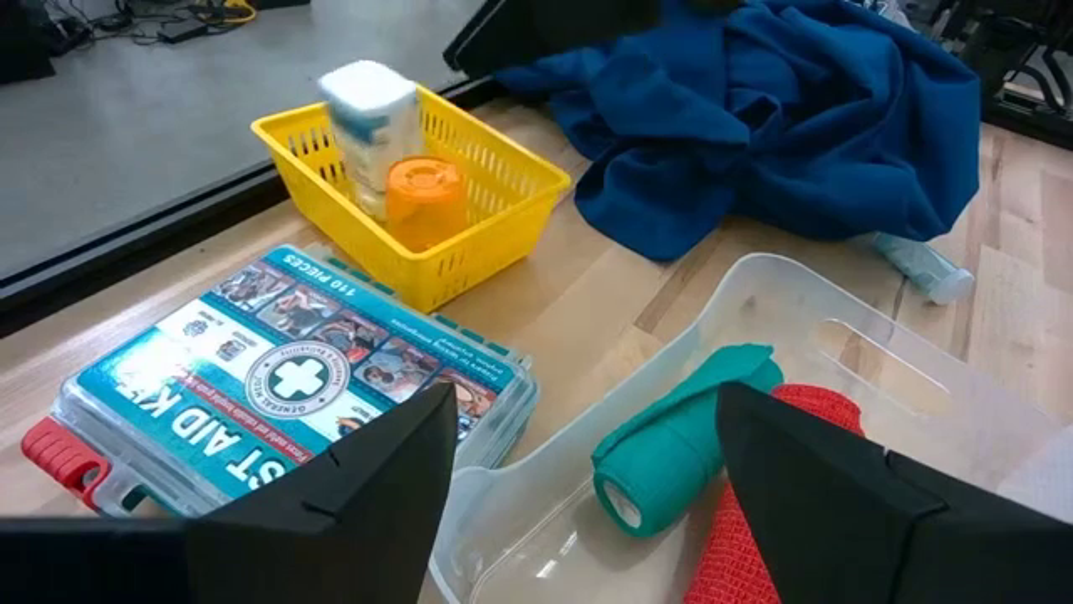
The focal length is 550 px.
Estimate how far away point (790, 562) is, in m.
0.081
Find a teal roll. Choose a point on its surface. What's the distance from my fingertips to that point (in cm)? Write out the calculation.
Where the fingertips would meet: at (591, 402), depth ≈ 11.0 cm
Teal roll: at (658, 458), depth ≈ 20.3 cm
Forward = object depth - fingertip depth = 20.3 - 11.0 = 9.3 cm
Right of the fingertips ≈ 3.4 cm
Down from the fingertips ≈ 3.7 cm
Straight-line distance = √(forward² + right² + down²) = √(9.3² + 3.4² + 3.7²) = 10.6 cm
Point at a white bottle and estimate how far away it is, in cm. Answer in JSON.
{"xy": [371, 94], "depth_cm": 28.2}
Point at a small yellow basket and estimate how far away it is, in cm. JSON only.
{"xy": [515, 185], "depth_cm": 33.1}
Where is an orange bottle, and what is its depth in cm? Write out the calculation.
Position in the image: (426, 187)
Edge pixels: (386, 206), (464, 201)
Apparent size = √((464 - 386)² + (206 - 201)²) = 78 px
Actual size ≈ 3.8 cm
Distance = focal length × actual size / apparent size = 550 × 3.8 / 78 = 26.8 cm
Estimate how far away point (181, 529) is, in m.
0.036
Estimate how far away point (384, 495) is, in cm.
7.0
